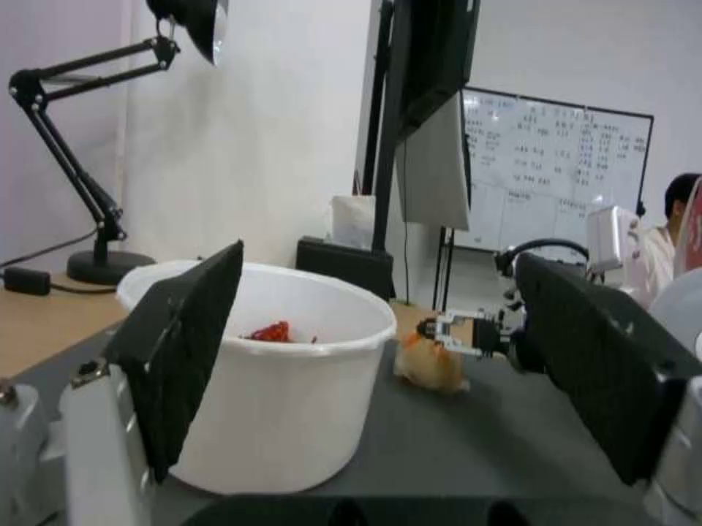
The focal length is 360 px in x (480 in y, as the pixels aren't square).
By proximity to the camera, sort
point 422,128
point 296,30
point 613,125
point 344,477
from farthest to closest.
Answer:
point 613,125
point 422,128
point 296,30
point 344,477

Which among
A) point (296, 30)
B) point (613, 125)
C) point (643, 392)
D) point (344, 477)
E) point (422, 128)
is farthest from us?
point (613, 125)

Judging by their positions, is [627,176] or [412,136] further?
[627,176]

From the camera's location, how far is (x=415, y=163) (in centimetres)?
200.2

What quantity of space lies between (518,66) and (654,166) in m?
1.305

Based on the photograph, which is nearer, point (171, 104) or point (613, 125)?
point (171, 104)

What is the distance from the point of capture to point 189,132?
82.9 centimetres

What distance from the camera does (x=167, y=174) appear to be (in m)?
0.834

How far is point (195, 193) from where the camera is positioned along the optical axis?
838 millimetres

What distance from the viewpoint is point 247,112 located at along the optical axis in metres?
0.830

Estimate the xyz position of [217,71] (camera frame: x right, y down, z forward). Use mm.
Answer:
(-311, -333, 820)

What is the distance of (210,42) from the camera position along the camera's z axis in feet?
2.113

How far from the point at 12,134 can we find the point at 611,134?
3572 mm

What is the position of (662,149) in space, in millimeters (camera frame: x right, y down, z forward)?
(2572, -698, 2913)

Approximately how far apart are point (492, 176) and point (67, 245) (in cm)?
278.1

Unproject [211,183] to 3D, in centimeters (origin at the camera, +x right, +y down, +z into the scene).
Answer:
(-33.1, -14.0, 83.9)

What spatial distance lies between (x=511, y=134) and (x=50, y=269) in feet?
9.627

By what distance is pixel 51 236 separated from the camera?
0.815 metres

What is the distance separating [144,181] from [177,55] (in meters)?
0.234

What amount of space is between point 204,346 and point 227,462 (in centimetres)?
17.3

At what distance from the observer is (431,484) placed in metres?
0.289

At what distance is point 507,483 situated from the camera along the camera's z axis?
305 mm

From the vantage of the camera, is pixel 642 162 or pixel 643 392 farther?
pixel 642 162
